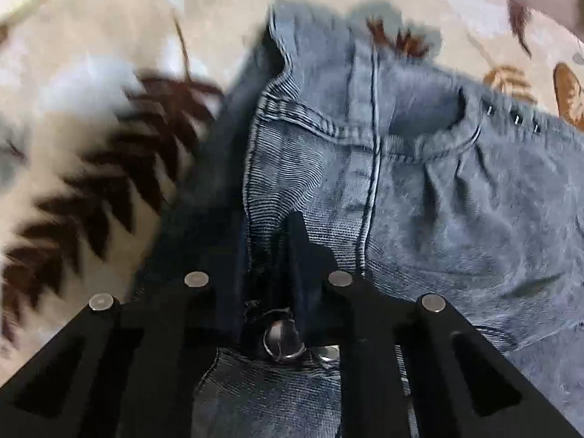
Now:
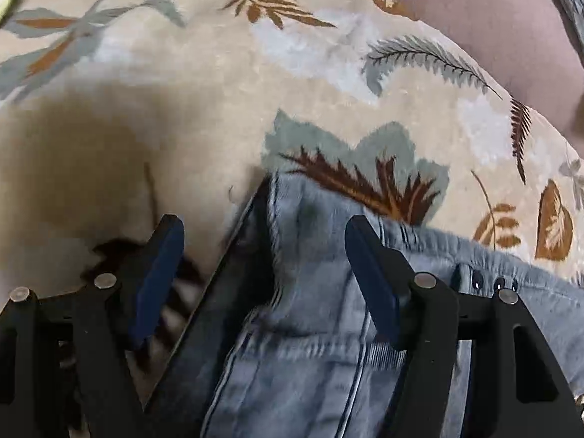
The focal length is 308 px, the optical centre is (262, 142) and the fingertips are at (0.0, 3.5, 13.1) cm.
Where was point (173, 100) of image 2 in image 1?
out of view
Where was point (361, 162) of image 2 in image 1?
[352, 20]
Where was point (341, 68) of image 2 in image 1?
out of view
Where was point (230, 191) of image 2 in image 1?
[244, 38]
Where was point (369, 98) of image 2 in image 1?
out of view
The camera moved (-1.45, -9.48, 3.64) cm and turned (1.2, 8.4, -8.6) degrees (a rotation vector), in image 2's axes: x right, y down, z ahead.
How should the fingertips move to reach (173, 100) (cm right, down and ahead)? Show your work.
In image 1: out of view, so can't triangulate
Depth by eye ≈ 15.7 cm
Right of the camera ≈ -4.7 cm
Down from the camera ≈ -2.2 cm
Offset = (right, down, depth) − fingertips = (-4.7, -2.2, 15.7) − (0.0, 3.5, 13.1) = (-4.7, -5.7, 2.6) cm
Between the fingers? no
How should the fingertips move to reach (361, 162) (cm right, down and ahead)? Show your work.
In image 1: (352, 20)
Lens distortion: too large to triangulate
Depth by eye ≈ 19.4 cm
Right of the camera ≈ 6.5 cm
Down from the camera ≈ 1.3 cm
Offset = (right, down, depth) − fingertips = (6.5, 1.3, 19.4) − (0.0, 3.5, 13.1) = (6.5, -2.2, 6.3) cm
Between the fingers? no
